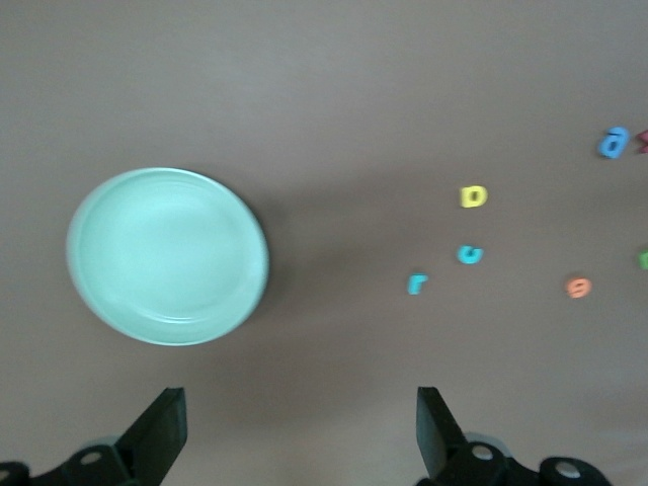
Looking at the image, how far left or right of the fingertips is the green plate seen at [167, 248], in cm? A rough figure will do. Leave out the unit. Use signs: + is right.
-16
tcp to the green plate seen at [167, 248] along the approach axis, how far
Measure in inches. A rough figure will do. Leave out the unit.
11
